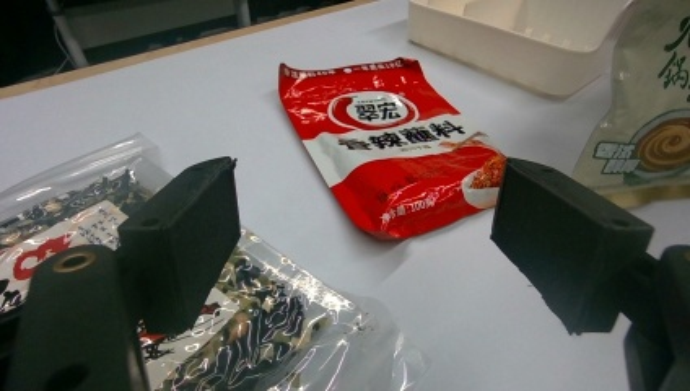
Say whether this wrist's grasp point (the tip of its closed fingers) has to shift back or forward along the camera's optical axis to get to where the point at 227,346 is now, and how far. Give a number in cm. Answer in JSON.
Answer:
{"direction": "forward", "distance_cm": 4.9}

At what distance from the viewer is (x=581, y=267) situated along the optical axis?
77mm

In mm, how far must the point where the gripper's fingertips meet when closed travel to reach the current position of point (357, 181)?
131

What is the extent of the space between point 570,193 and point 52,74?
222.2 cm

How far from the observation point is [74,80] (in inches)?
13.89

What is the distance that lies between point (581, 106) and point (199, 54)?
0.42 metres

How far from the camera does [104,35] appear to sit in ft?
4.66

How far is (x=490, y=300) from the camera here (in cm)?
19.4

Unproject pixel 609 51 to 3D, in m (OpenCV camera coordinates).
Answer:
(0.265, -0.145, 0.351)

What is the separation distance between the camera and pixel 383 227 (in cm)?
20.8

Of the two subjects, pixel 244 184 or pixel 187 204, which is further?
pixel 244 184

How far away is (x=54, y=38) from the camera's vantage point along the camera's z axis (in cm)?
158.9

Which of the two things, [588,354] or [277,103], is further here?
[277,103]

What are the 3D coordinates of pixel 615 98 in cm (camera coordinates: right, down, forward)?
(17.2, -6.2, 22.3)

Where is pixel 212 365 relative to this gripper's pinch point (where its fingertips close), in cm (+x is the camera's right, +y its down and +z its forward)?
(-6.2, 7.7, 4.3)

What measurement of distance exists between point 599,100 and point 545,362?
1.042 feet

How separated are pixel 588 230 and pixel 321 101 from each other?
0.904ft

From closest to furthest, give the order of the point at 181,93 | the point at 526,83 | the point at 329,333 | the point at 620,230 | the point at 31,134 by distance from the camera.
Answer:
1. the point at 620,230
2. the point at 329,333
3. the point at 31,134
4. the point at 181,93
5. the point at 526,83

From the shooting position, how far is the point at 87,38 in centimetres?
137.8

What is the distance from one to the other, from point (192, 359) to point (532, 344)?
6.41 inches

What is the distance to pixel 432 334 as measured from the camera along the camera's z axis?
0.586ft

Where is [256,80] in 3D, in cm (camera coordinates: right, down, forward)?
(-9.3, -12.1, 36.9)

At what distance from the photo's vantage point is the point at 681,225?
24.1 centimetres

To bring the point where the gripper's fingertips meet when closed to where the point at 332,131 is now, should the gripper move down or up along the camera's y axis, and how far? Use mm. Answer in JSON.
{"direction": "up", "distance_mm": 49}

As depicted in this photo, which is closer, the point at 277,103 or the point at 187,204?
the point at 187,204

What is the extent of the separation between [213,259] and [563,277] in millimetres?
85

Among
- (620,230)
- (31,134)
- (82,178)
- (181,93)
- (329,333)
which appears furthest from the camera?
(181,93)
